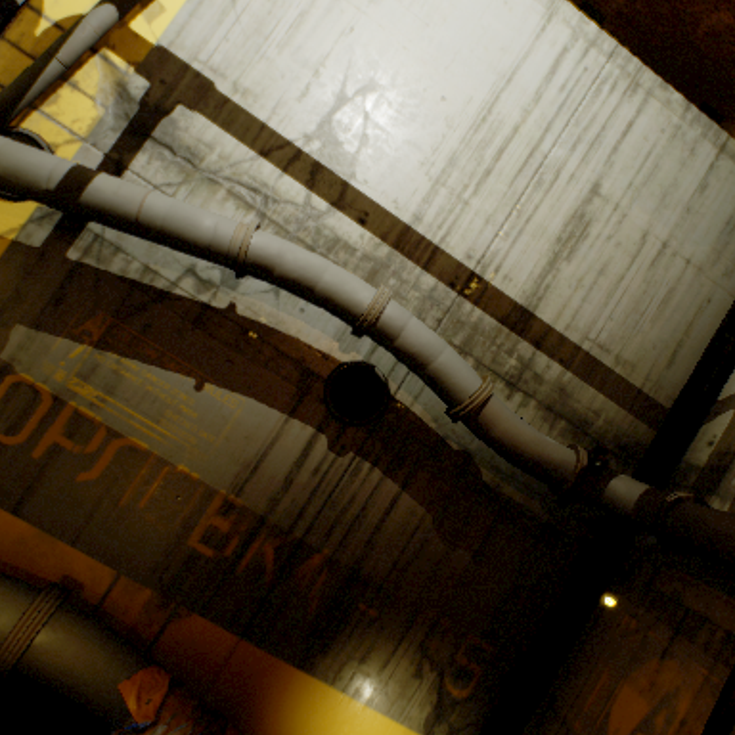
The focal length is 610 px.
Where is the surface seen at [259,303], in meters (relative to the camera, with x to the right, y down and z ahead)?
(-1.29, -0.78, 7.67)

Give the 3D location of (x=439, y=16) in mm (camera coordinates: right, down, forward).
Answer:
(953, -4507, 7967)

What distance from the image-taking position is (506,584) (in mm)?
7947

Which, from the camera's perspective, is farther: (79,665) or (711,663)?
(79,665)

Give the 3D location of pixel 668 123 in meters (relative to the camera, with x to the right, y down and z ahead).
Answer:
(4.21, -3.39, 8.29)

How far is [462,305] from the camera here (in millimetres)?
7944

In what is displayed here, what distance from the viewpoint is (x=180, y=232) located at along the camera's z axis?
6405mm

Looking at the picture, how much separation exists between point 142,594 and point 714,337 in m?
8.20

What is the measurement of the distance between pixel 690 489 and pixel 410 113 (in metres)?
5.89

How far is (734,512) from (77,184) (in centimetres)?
762

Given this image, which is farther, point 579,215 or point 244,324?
point 579,215

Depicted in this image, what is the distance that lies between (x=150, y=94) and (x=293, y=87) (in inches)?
66.1

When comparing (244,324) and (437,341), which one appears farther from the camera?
(244,324)

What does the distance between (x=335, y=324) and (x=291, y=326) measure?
0.54 metres

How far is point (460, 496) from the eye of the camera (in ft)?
25.9

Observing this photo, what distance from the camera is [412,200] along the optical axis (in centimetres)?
789

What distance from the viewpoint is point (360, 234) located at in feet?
25.6

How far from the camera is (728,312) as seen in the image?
832 centimetres

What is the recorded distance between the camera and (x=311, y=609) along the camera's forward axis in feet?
25.2

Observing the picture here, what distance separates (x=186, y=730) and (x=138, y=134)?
6652mm

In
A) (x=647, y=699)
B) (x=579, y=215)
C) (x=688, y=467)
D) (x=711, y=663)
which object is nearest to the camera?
(x=711, y=663)

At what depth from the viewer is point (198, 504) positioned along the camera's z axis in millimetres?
7555

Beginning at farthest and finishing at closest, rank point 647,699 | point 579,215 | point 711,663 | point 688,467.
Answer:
point 579,215, point 688,467, point 647,699, point 711,663
